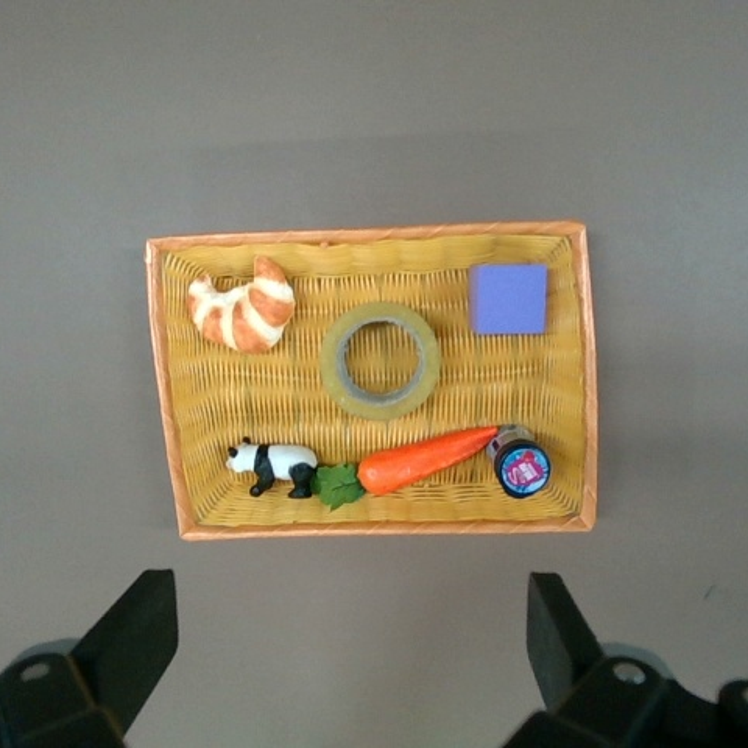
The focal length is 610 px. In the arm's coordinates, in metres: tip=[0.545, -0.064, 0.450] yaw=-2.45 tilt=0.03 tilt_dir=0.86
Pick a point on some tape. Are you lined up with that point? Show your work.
Tape: at (373, 405)
Going straight down, the gripper lands at: (392, 406)
Offset right in the image: about -0.019 m
Offset up in the image: about 0.001 m
Image right, in the arm's axes = (cos(yaw), sin(yaw)) = (cos(-2.45), sin(-2.45)) = (-0.770, -0.638)
Image up, in the arm's axes = (-sin(yaw), cos(yaw)) = (0.638, -0.770)
Move = offset right * image right + offset up * image up = -0.019 * (-0.770, -0.638) + 0.001 * (0.638, -0.770) = (0.015, 0.011) m
Target = tip + move = (0.545, -0.064) + (0.015, 0.011) = (0.560, -0.053) m
Distance to move = sqrt(0.015^2 + 0.011^2) = 0.019 m
Lined up (within 0.02 m)? 0.019 < 0.02, so yes
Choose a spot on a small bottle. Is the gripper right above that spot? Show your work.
Small bottle: at (521, 463)
Going straight down, the gripper lands at: (392, 406)
Offset right in the image: about 0.112 m
Offset up in the image: about -0.048 m
Image right, in the arm's axes = (cos(yaw), sin(yaw)) = (cos(-2.45), sin(-2.45)) = (-0.770, -0.638)
Image up, in the arm's axes = (-sin(yaw), cos(yaw)) = (0.638, -0.770)
Move = offset right * image right + offset up * image up = 0.112 * (-0.770, -0.638) + (-0.048) * (0.638, -0.770) = (-0.117, -0.034) m
Target = tip + move = (0.545, -0.064) + (-0.117, -0.034) = (0.428, -0.098) m
Distance to move = sqrt((-0.117)^2 + (-0.034)^2) = 0.122 m
Lined up (within 0.02 m)? 0.122 >= 0.02, so no
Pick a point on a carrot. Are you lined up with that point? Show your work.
Carrot: at (387, 471)
Going straight down, the gripper lands at: (392, 406)
Offset right in the image: about -0.007 m
Offset up in the image: about -0.065 m
Image right, in the arm's axes = (cos(yaw), sin(yaw)) = (cos(-2.45), sin(-2.45)) = (-0.770, -0.638)
Image up, in the arm's axes = (-sin(yaw), cos(yaw)) = (0.638, -0.770)
Move = offset right * image right + offset up * image up = -0.007 * (-0.770, -0.638) + (-0.065) * (0.638, -0.770) = (-0.036, 0.055) m
Target = tip + move = (0.545, -0.064) + (-0.036, 0.055) = (0.509, -0.009) m
Distance to move = sqrt((-0.036)^2 + 0.055^2) = 0.066 m
Lined up (within 0.02 m)? 0.066 >= 0.02, so no
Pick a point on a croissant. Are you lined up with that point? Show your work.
Croissant: at (245, 318)
Going straight down, the gripper lands at: (392, 406)
Offset right in the image: about -0.134 m
Offset up in the image: about 0.085 m
Image right, in the arm's axes = (cos(yaw), sin(yaw)) = (cos(-2.45), sin(-2.45)) = (-0.770, -0.638)
Image up, in the arm's axes = (-sin(yaw), cos(yaw)) = (0.638, -0.770)
Move = offset right * image right + offset up * image up = -0.134 * (-0.770, -0.638) + 0.085 * (0.638, -0.770) = (0.157, 0.020) m
Target = tip + move = (0.545, -0.064) + (0.157, 0.020) = (0.702, -0.044) m
Distance to move = sqrt(0.157^2 + 0.020^2) = 0.158 m
Lined up (within 0.02 m)? 0.158 >= 0.02, so no
